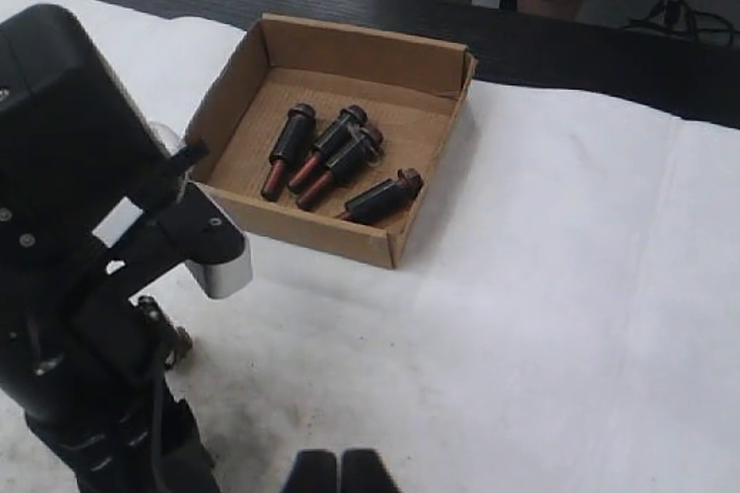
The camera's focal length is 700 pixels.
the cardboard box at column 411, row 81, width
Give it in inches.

6.3 inches

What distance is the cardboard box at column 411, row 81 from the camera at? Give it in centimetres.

48.5 centimetres

